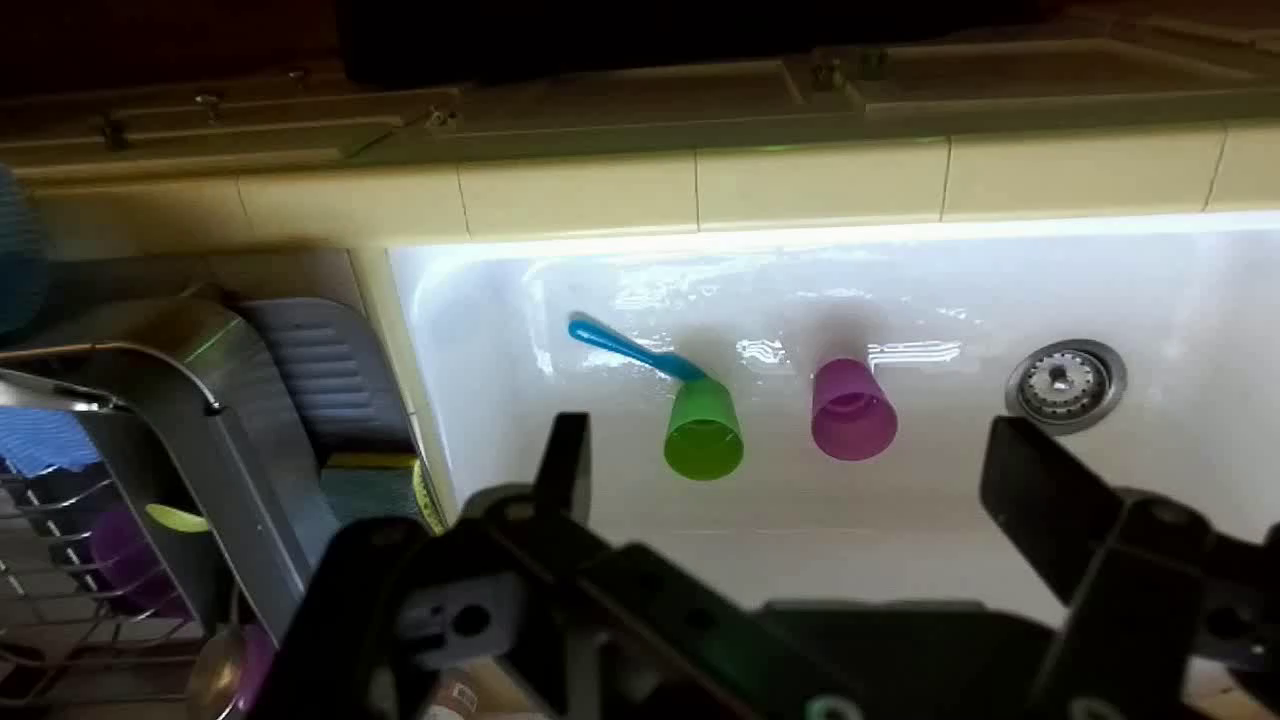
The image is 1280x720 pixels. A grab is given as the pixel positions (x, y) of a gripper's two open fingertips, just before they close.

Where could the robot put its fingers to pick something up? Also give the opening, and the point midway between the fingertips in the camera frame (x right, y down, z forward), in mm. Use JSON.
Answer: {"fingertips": [[807, 431], [898, 399]], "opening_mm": 86, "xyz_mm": [189, 50, 672]}

